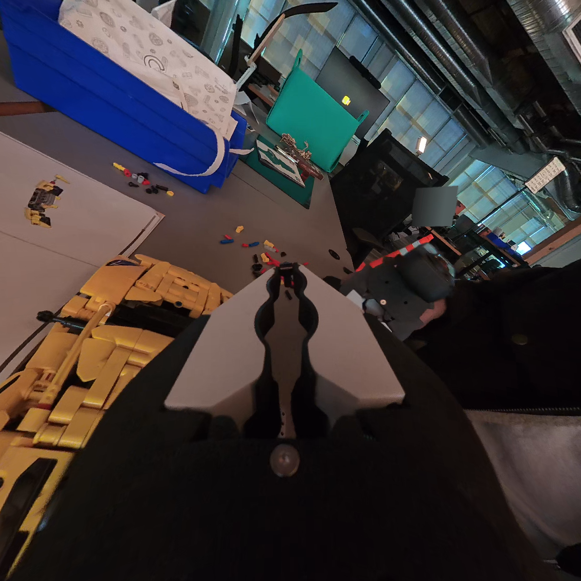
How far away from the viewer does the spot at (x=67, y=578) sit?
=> 3.6 centimeters
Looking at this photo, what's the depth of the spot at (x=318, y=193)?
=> 90.5 centimeters
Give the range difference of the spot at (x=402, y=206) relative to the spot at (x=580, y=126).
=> -258.9 centimeters
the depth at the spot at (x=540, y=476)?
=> 24.5 centimeters
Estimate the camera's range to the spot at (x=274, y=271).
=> 12.5 centimeters
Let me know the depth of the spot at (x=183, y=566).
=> 3.8 centimeters
